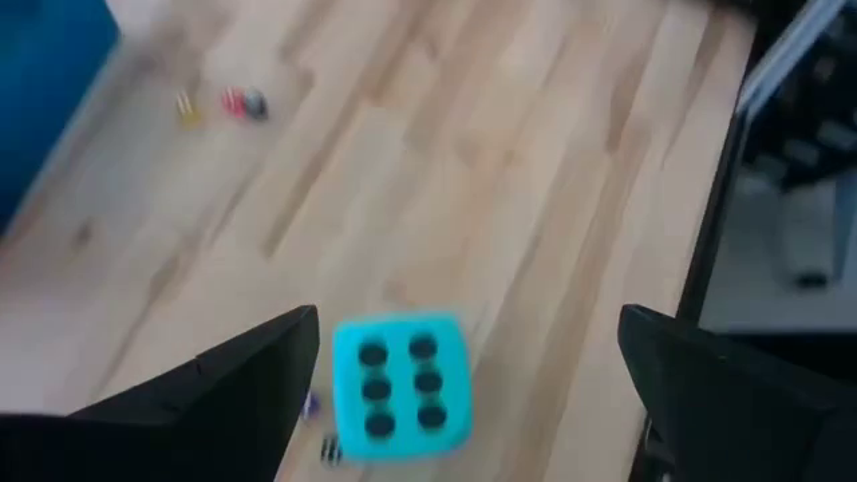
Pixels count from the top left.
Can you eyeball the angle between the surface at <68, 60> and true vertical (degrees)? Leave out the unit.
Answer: 5
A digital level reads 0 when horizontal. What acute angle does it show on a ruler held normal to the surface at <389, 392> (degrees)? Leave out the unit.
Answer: 89
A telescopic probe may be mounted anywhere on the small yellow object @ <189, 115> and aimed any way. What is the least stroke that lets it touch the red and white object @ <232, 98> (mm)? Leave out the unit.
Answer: 20
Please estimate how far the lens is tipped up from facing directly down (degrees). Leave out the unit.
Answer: 16
